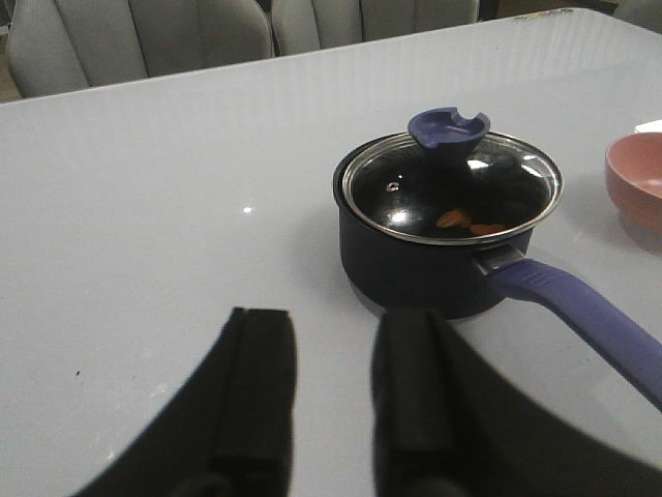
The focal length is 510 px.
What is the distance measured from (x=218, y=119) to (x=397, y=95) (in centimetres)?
26.5

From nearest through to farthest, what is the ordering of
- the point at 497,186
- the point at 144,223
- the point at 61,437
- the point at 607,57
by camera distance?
the point at 61,437
the point at 497,186
the point at 144,223
the point at 607,57

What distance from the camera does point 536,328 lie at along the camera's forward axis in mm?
406

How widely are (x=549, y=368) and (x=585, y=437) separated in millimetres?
339

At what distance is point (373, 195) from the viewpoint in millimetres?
424

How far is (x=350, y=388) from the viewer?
1.212 feet

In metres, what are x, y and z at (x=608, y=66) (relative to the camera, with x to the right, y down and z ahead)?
(0.439, -0.252, 0.812)

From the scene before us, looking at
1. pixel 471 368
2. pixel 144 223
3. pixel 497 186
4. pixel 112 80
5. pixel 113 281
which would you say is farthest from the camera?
pixel 112 80

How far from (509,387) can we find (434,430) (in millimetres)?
15

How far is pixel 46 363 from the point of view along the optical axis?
1.306 feet

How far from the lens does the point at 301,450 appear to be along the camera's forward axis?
335 millimetres

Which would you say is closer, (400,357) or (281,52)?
(400,357)

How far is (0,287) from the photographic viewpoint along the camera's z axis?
46.7 cm

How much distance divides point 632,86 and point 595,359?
1.776ft

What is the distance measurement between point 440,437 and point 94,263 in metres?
0.473

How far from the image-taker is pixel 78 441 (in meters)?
0.346

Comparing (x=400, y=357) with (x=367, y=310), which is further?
(x=367, y=310)

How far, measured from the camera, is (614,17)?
3.290 feet

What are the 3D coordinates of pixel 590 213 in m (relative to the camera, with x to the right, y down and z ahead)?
(0.264, -0.012, 0.522)

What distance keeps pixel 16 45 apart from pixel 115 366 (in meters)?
0.775

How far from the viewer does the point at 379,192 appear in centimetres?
43.0

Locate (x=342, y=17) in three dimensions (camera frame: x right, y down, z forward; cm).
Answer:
(2.5, -48.3, 118.3)

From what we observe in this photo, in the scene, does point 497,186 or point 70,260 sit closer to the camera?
point 497,186
